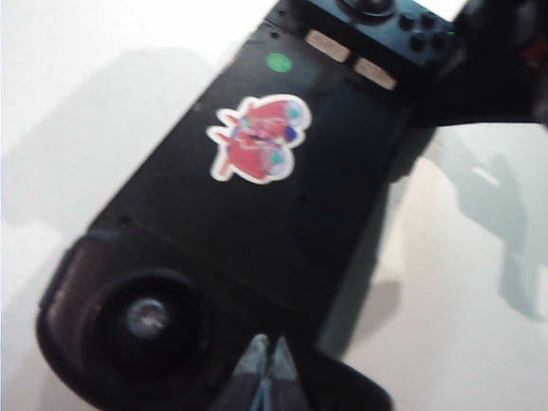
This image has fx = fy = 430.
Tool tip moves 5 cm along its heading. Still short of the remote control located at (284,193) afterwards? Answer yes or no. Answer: yes
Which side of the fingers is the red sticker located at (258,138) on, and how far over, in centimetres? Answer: left 1.2 cm
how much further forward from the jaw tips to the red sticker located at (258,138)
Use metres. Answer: approx. 0.086 m
